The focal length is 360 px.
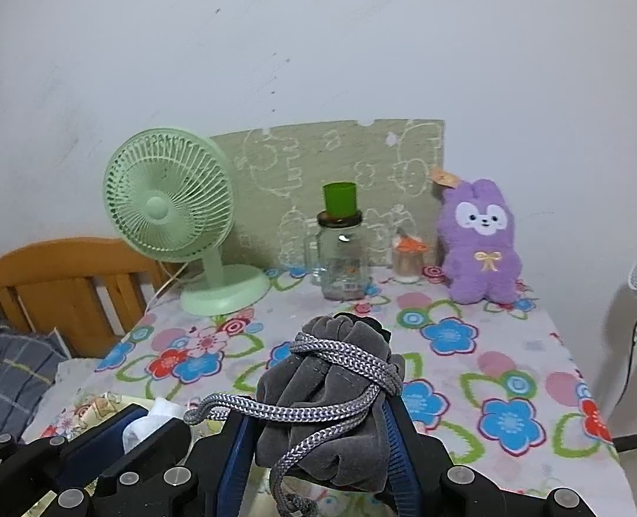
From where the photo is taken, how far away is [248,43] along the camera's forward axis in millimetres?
584

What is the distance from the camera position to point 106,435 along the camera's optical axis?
0.113m

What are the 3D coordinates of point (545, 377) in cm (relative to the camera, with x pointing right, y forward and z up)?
(28.9, 37.6, -13.9)

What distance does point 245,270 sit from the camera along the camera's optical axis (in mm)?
700

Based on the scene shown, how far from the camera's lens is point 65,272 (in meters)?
0.814

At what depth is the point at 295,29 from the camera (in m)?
0.563

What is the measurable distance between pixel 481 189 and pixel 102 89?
804 millimetres

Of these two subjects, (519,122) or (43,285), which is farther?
(43,285)

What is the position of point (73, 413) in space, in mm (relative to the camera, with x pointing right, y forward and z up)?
(-346, 388, -202)

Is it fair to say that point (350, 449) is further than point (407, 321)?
No

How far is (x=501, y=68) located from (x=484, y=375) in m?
0.524

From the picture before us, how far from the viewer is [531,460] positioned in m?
0.273

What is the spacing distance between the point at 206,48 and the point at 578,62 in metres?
0.701

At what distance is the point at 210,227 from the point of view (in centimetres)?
51.8

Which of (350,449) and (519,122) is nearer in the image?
(350,449)

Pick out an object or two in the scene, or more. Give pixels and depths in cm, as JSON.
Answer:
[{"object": "small jar", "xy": [406, 259], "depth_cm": 61.8}, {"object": "green fan", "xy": [170, 211], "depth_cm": 48.5}, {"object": "wooden bed", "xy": [67, 288], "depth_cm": 83.7}, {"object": "floral tablecloth", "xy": [498, 382], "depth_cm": 38.2}, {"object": "purple plush rabbit", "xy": [483, 244], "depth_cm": 54.1}, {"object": "grey drawstring pouch", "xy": [330, 382], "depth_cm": 10.7}]

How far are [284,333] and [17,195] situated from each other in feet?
3.013

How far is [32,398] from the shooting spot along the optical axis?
2.208 feet
